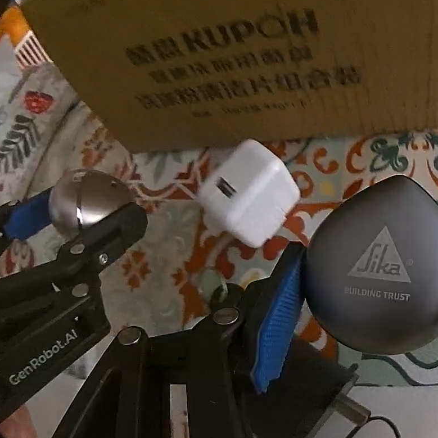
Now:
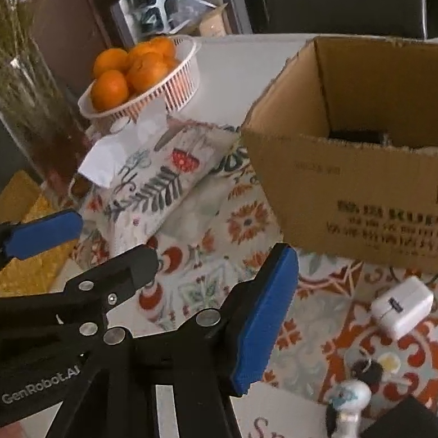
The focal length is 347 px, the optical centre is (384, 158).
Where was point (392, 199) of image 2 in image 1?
[177, 15]
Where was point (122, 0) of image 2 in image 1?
out of view
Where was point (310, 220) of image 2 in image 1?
[120, 102]
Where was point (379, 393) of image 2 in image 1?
hidden
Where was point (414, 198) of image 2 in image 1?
[197, 2]
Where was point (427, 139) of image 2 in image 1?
out of view
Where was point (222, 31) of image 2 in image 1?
out of view
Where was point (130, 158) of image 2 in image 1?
out of view
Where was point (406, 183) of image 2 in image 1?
out of view
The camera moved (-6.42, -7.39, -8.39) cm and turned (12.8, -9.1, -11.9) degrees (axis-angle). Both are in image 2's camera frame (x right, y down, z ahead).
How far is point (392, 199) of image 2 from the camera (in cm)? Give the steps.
In image 1: (177, 15)
Lens distortion: too large to triangulate
Depth ≈ 22.9 cm
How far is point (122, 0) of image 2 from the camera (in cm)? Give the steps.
In image 1: out of view, so can't triangulate
Depth ≈ 138.2 cm
